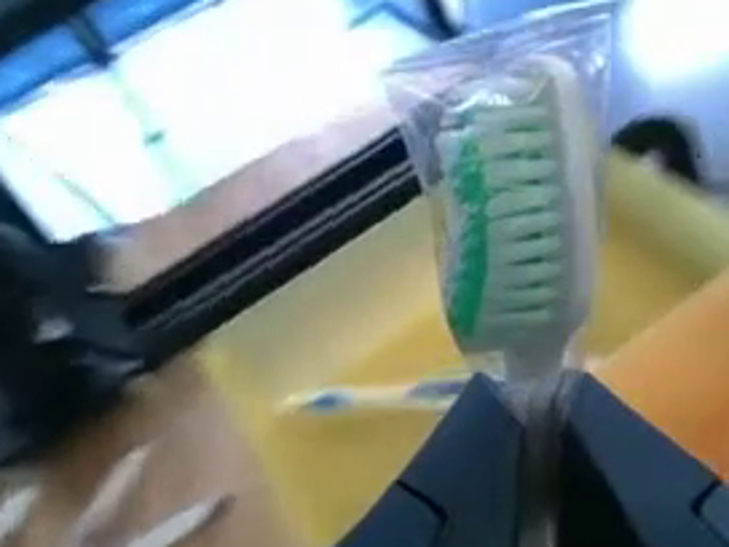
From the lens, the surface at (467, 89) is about 8.9cm away.
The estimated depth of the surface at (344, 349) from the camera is 53.1cm.
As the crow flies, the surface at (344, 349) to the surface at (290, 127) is 219.1cm.
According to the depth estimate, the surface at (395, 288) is 53.9cm from the camera.
